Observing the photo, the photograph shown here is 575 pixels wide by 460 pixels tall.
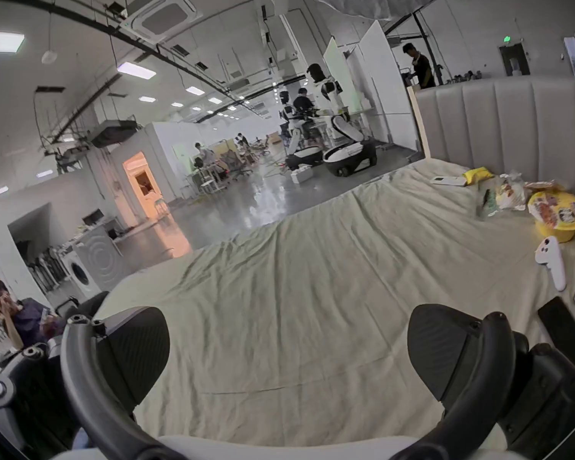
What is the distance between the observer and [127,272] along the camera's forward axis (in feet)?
7.564

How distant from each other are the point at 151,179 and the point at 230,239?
269.56 inches

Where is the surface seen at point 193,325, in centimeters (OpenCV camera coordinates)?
(-26.6, 28.0, 55.3)

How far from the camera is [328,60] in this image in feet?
10.838

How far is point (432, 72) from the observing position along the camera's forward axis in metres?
2.400

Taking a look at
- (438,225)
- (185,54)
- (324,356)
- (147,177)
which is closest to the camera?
(324,356)

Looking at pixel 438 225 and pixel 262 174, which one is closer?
pixel 438 225

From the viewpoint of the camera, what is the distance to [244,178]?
5522mm

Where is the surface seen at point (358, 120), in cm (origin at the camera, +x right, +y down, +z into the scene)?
(133.5, -202.6, 354.6)

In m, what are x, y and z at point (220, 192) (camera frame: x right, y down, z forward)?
(-1.749, -0.944, 5.373)

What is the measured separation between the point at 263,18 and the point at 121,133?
5.520 metres

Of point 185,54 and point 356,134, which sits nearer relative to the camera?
point 356,134

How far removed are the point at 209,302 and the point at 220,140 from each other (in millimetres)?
6923

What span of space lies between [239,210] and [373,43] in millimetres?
3122

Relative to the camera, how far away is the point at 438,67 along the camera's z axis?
834 mm

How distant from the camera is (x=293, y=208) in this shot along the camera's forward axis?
8.370 feet

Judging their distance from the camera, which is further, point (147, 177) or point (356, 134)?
point (147, 177)

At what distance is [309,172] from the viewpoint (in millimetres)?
3290

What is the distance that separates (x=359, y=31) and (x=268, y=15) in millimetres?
2809

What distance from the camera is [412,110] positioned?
1.948 m

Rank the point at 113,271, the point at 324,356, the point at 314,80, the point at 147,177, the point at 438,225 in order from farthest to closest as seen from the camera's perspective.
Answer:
the point at 147,177 > the point at 314,80 > the point at 113,271 > the point at 438,225 > the point at 324,356

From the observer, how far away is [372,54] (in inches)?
82.39

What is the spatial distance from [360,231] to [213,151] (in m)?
6.171
